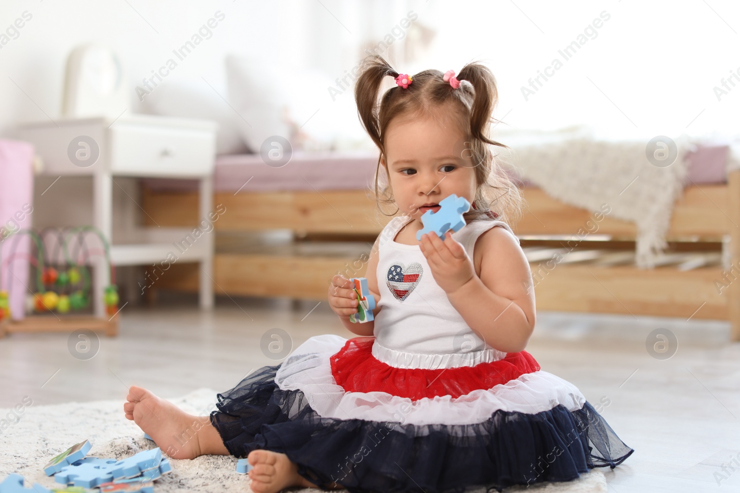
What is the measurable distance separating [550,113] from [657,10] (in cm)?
56

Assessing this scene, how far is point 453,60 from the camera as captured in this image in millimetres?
3288

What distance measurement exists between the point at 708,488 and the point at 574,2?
254cm

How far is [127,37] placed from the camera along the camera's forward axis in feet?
8.38

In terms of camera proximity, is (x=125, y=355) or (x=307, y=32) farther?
(x=307, y=32)

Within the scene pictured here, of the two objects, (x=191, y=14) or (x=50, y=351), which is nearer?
(x=50, y=351)

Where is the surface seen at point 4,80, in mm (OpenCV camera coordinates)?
(-1141, -520, 2203)

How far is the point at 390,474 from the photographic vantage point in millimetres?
736

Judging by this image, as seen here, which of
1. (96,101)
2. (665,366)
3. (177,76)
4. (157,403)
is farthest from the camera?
(177,76)

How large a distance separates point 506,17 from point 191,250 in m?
1.75

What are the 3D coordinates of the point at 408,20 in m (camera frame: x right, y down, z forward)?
(0.18, -1.08, 3.37)

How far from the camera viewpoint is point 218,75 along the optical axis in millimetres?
2995

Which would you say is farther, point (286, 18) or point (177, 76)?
point (286, 18)

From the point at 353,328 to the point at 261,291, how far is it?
1483mm

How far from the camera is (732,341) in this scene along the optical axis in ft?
5.87

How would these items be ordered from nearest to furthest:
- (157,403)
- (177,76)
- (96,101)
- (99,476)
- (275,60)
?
(99,476), (157,403), (96,101), (177,76), (275,60)

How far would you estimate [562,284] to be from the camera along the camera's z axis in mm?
1919

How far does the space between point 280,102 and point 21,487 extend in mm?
1964

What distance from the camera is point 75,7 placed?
236cm

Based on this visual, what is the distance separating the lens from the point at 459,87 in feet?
2.91

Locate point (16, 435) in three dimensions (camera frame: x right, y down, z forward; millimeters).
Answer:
(-497, 266, 990)

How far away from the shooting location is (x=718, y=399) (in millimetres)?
1228

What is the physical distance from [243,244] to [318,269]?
73 centimetres
